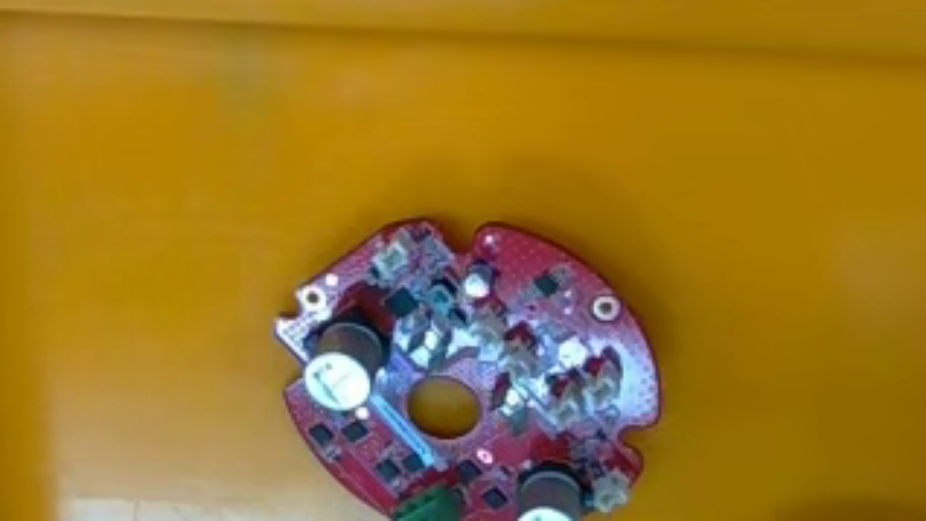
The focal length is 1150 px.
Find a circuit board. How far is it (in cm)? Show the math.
Position in the image: (554, 368)
Edges: (304, 436), (634, 320)
Size in the image = √((634 − 304)² + (436 − 320)²) = 350 px
Actual size ≈ 8.9 cm
Distance from the camera = focal length × actual size ÷ size in the image = 1150 × 8.9 ÷ 350 = 29.2 cm
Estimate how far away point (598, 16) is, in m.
0.192
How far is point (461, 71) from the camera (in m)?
0.258
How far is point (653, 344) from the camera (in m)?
0.284
